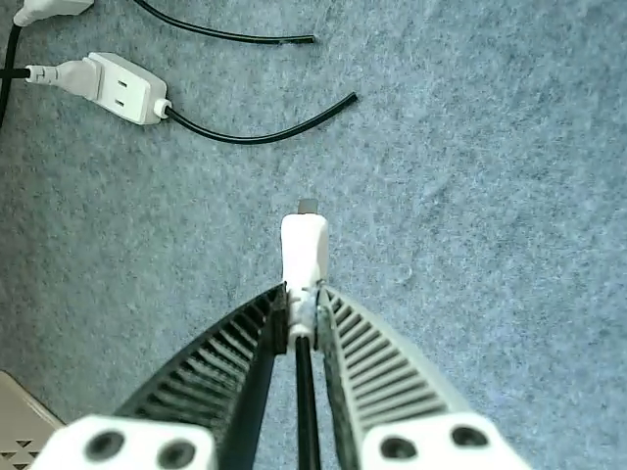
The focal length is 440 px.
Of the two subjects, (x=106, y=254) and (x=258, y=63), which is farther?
(x=106, y=254)

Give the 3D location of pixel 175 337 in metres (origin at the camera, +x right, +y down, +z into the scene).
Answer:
(-0.104, 0.076, 0.334)

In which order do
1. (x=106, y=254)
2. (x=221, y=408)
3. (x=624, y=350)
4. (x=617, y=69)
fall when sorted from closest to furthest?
(x=221, y=408) < (x=617, y=69) < (x=624, y=350) < (x=106, y=254)

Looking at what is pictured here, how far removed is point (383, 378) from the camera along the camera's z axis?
90mm

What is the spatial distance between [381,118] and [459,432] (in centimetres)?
18.4

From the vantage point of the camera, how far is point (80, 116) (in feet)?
1.011

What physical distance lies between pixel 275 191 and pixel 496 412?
0.595ft

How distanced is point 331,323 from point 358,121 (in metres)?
0.152

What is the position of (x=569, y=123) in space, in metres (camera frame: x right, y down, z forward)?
(0.117, -0.051, 0.202)

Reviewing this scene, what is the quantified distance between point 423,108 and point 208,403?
0.607 feet

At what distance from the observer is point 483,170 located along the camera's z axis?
0.726ft

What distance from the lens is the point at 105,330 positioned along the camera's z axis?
36.2cm

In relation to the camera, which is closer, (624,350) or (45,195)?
(624,350)

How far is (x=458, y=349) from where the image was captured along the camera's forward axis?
0.827 feet

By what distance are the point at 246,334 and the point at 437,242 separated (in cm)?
15.8

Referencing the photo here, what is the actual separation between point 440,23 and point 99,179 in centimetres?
24.7

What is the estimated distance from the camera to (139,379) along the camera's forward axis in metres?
0.363

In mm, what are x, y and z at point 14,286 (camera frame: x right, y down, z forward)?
(-265, 45, 392)

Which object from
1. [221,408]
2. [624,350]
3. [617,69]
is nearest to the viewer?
[221,408]

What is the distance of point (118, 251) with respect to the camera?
332mm

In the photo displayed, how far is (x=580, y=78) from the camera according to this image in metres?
0.196

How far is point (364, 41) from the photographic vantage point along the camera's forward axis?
0.225 metres

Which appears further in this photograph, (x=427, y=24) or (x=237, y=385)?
(x=427, y=24)
